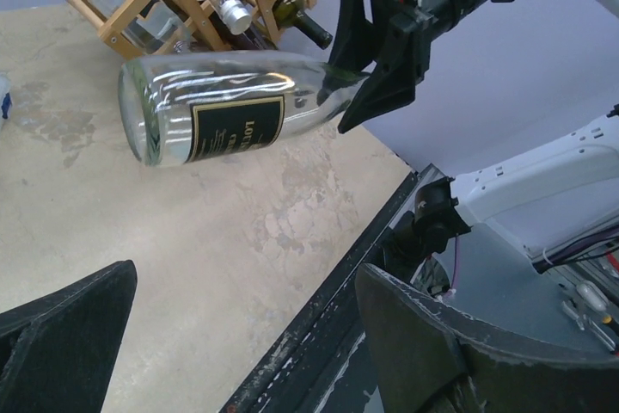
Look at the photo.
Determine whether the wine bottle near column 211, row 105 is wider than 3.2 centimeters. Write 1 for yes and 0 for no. 1
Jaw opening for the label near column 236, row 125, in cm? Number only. 4.0
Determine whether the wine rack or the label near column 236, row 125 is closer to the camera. label
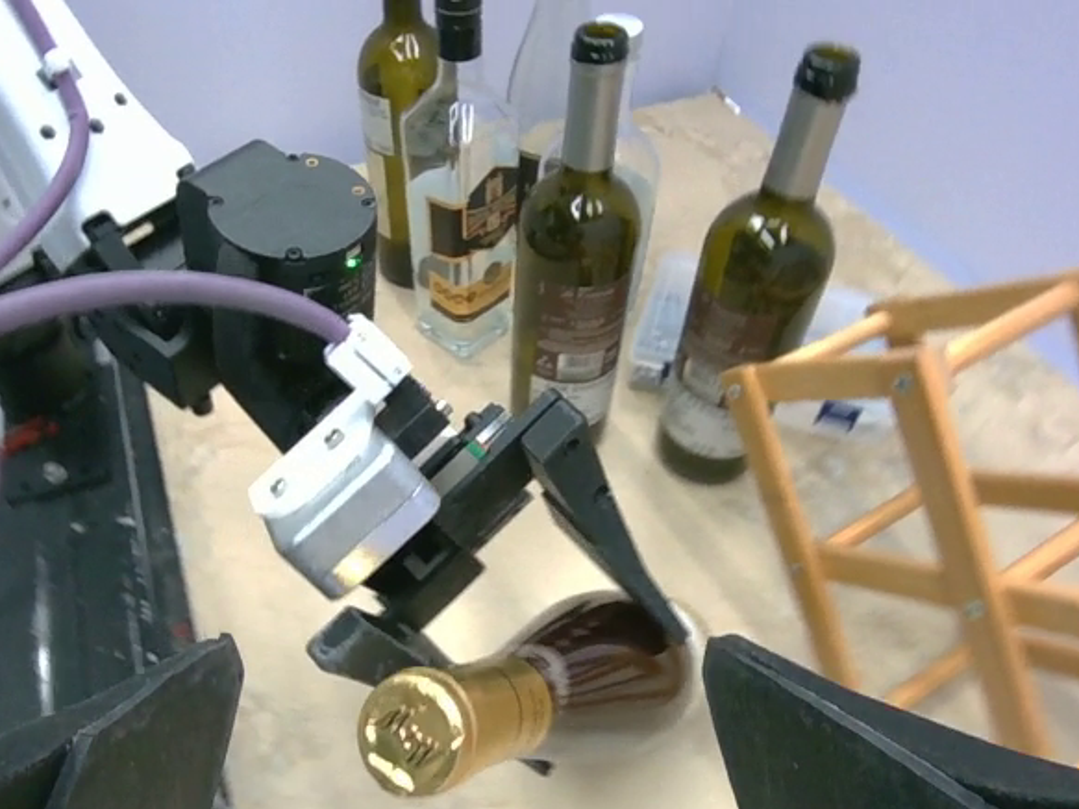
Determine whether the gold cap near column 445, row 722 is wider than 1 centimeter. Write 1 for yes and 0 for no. 1
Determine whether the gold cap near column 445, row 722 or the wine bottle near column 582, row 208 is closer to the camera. gold cap
